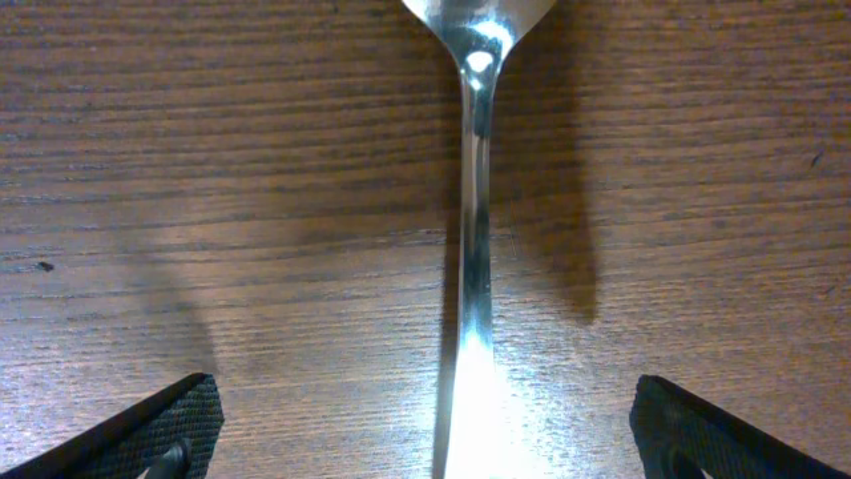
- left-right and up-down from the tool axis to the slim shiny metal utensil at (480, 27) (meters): right by 0.012, up by 0.074
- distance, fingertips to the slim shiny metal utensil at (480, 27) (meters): 0.078
